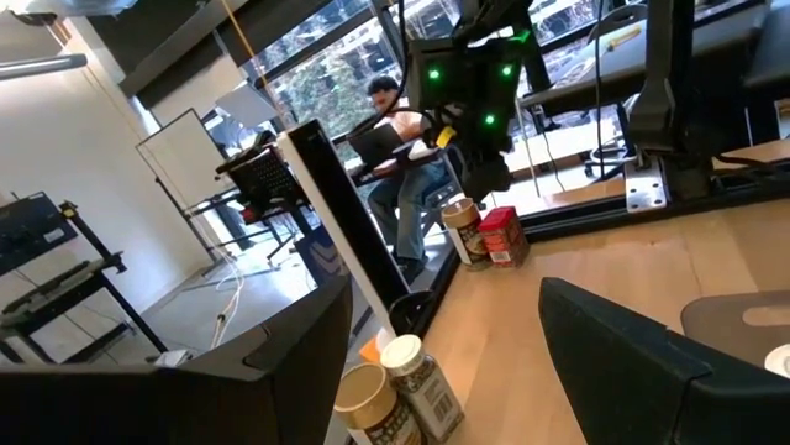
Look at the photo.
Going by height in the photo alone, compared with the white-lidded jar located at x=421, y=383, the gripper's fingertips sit higher.
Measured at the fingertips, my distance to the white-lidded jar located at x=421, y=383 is 30.8 cm.
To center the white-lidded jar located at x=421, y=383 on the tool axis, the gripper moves 1.1 cm right and 22.0 cm down.
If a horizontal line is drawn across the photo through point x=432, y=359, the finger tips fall above it.
